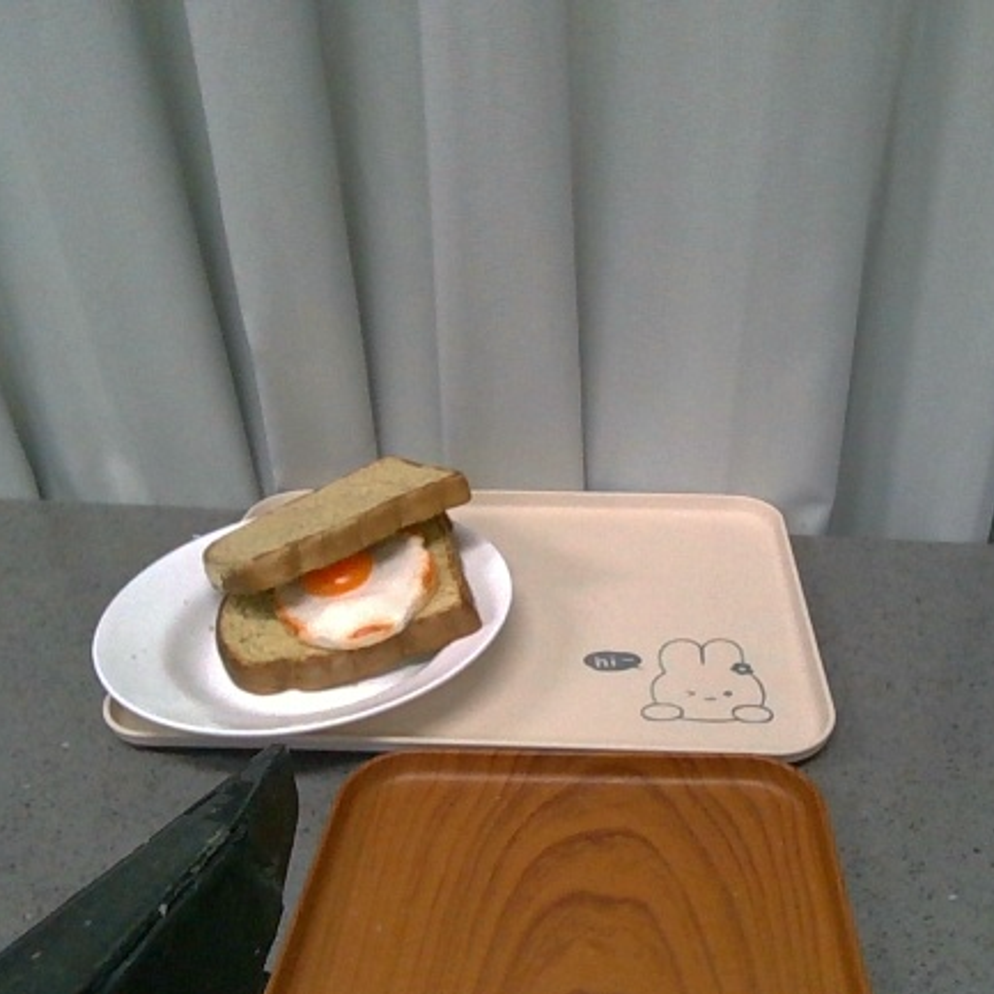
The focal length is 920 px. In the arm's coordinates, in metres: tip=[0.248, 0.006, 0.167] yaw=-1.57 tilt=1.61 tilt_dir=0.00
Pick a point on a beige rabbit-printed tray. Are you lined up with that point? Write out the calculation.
Beige rabbit-printed tray: pixel (657, 632)
Going straight down, the gripper lands: below the image
Gap right in the image: about 0.030 m
Gap up in the image: about 0.380 m
Image right, in the arm's axes = (cos(yaw), sin(yaw)) = (cos(-1.57), sin(-1.57)) = (0.001, -1.000)
Image up, in the arm's axes = (-sin(yaw), cos(yaw)) = (1.000, 0.001)
Move = gap right * image right + gap up * image up = 0.030 * (0.001, -1.000) + 0.380 * (1.000, 0.001) = (0.380, -0.030) m
Goal = tip + move = (0.248, 0.006) + (0.380, -0.030) = (0.628, -0.024) m
Distance to move = sqrt(0.380^2 + (-0.030)^2) = 0.381 m
Lined up (within 0.02 m)? 0.381 >= 0.02, so no
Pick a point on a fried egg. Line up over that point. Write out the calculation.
Fried egg: pixel (361, 598)
Going straight down, the gripper lands: below the image
Gap right in the image: about -0.133 m
Gap up in the image: about 0.353 m
Image right, in the arm's axes = (cos(yaw), sin(yaw)) = (cos(-1.57), sin(-1.57)) = (0.001, -1.000)
Image up, in the arm's axes = (-sin(yaw), cos(yaw)) = (1.000, 0.001)
Move = gap right * image right + gap up * image up = -0.133 * (0.001, -1.000) + 0.353 * (1.000, 0.001) = (0.353, 0.133) m
Goal = tip + move = (0.248, 0.006) + (0.353, 0.133) = (0.601, 0.139) m
Distance to move = sqrt(0.353^2 + 0.133^2) = 0.377 m
Lined up before moving (within 0.02 m)? 0.377 >= 0.02, so no
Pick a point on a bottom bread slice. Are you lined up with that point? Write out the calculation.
Bottom bread slice: pixel (265, 655)
Going straight down, the gripper lands: below the image
Gap right in the image: about -0.179 m
Gap up in the image: about 0.319 m
Image right, in the arm's axes = (cos(yaw), sin(yaw)) = (cos(-1.57), sin(-1.57)) = (0.001, -1.000)
Image up, in the arm's axes = (-sin(yaw), cos(yaw)) = (1.000, 0.001)
Move = gap right * image right + gap up * image up = -0.179 * (0.001, -1.000) + 0.319 * (1.000, 0.001) = (0.319, 0.179) m
Goal = tip + move = (0.248, 0.006) + (0.319, 0.179) = (0.567, 0.185) m
Distance to move = sqrt(0.319^2 + 0.179^2) = 0.366 m
Lined up (within 0.02 m)? 0.366 >= 0.02, so no
